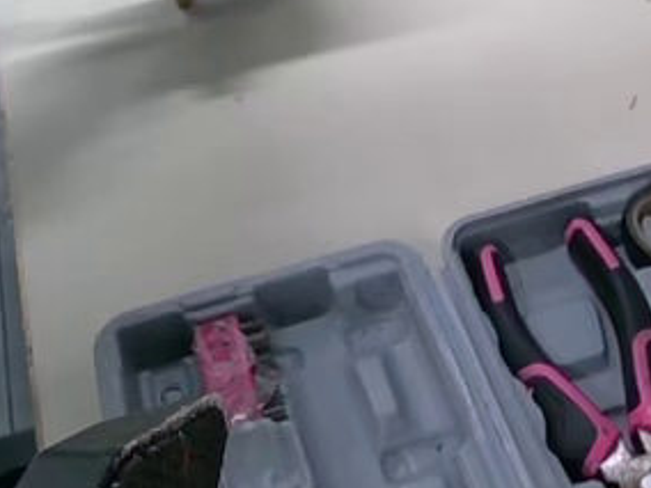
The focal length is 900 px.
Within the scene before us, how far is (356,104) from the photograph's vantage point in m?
0.42

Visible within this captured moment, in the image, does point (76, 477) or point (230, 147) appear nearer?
point (76, 477)

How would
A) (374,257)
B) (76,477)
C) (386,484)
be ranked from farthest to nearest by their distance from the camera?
(374,257) > (386,484) > (76,477)

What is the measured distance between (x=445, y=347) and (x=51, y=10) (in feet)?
0.99

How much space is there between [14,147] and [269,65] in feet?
0.39

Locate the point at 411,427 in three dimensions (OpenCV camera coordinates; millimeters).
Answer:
(28, 61, 293)

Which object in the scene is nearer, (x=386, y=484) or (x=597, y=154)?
(x=386, y=484)

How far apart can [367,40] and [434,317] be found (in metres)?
0.18

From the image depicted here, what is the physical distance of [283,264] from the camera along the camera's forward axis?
36.2 cm

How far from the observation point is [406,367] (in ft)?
1.01

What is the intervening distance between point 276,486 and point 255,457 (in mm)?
13

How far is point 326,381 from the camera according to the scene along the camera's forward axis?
314mm

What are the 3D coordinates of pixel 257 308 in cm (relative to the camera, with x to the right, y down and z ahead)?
(-2.4, 2.4, 33.0)

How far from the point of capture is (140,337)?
0.33 metres

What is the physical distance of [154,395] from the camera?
1.057 feet

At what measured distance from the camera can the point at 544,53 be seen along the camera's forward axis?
42.3cm

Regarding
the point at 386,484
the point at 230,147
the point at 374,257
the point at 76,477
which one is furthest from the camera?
the point at 230,147

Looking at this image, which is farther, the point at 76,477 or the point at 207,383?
the point at 207,383

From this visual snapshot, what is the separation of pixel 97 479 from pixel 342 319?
258 millimetres

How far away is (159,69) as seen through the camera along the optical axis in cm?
45.2

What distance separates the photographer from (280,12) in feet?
1.53

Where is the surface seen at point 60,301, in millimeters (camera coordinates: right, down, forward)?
(-102, 24, 368)

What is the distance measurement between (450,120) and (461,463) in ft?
0.58
